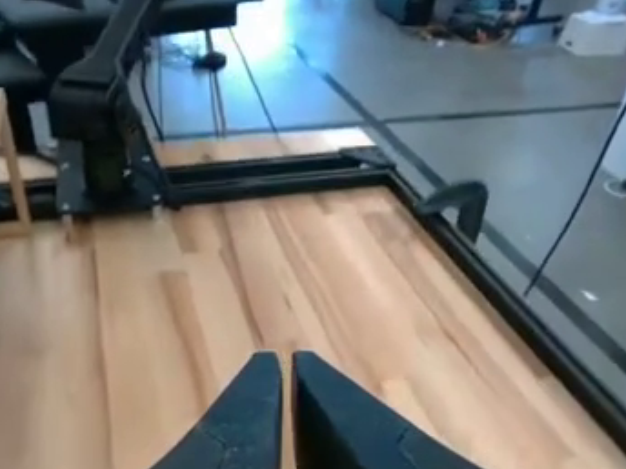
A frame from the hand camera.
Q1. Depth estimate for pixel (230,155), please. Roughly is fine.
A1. 33 inches

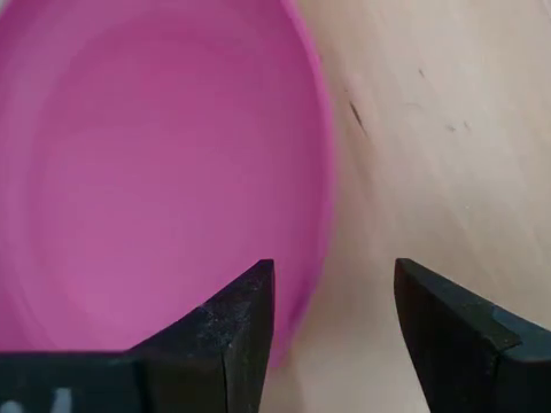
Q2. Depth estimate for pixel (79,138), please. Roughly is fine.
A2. 7 inches

